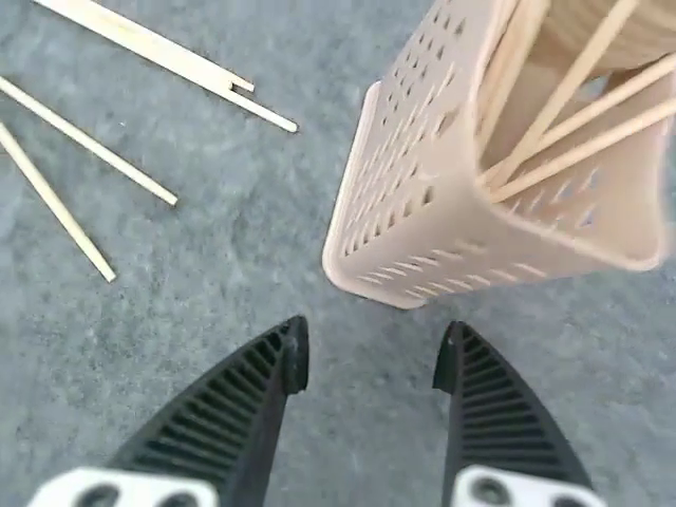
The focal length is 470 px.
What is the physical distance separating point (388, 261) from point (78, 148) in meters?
0.173

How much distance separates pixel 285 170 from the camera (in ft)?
0.929

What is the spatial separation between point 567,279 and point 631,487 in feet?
0.461

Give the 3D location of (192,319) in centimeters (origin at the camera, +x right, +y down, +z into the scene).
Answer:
(-8.2, 3.4, 24.9)

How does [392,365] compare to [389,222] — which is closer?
[389,222]

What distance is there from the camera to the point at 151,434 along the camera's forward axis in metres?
0.085

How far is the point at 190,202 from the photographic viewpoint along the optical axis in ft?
0.860

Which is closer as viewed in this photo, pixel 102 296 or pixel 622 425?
pixel 102 296

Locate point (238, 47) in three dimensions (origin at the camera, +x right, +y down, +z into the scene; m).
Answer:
(-0.067, -0.126, 0.291)

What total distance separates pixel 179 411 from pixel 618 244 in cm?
15.2

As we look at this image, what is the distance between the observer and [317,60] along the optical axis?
306mm

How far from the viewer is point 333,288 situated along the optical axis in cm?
27.7

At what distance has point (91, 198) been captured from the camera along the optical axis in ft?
0.810

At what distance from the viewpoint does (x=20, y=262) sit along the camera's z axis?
0.757 ft

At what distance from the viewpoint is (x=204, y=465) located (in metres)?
0.081

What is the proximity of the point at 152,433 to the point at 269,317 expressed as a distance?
17.7 centimetres

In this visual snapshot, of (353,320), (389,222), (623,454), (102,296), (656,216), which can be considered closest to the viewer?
(656,216)
